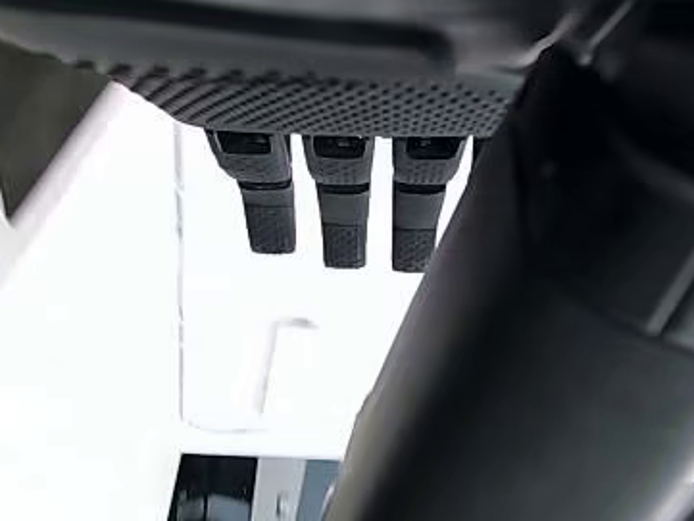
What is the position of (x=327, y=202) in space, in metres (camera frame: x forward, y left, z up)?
(0.162, 0.005, 0.016)

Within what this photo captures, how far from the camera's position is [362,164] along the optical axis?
146 mm

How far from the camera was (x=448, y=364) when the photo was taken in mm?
49

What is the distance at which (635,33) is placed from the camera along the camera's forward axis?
0.04m

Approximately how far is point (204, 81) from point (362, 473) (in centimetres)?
5.8

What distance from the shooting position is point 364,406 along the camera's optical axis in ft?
0.21

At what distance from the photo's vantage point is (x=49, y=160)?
1.110ft

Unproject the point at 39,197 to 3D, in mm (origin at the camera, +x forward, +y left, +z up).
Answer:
(310, 158, 32)

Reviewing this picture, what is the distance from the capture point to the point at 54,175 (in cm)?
32.9

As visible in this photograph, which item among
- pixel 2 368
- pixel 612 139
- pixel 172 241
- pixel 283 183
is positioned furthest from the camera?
pixel 172 241

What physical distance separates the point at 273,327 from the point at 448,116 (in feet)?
2.79

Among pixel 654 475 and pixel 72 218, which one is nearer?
pixel 654 475

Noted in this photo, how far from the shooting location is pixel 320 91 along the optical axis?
0.08 metres

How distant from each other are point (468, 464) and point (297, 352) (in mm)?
888

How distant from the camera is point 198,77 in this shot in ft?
0.27

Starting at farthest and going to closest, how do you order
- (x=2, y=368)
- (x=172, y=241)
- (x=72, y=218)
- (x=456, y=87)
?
(x=172, y=241)
(x=72, y=218)
(x=2, y=368)
(x=456, y=87)

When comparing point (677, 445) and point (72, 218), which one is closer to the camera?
point (677, 445)

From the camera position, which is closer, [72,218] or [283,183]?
[283,183]

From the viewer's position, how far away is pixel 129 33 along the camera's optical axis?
0.171 feet

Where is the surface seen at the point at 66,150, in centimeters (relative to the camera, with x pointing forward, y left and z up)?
(35.4, 16.4, 6.4)

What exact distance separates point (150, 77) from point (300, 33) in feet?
0.14

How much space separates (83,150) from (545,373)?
38.9cm

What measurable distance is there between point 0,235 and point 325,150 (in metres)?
0.20
